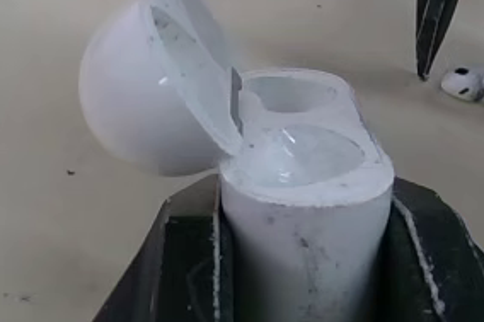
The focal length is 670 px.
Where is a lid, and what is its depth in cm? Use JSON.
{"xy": [159, 82], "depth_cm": 6.6}
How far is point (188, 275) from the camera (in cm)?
7.0
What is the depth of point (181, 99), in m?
0.066
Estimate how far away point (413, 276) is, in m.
0.070
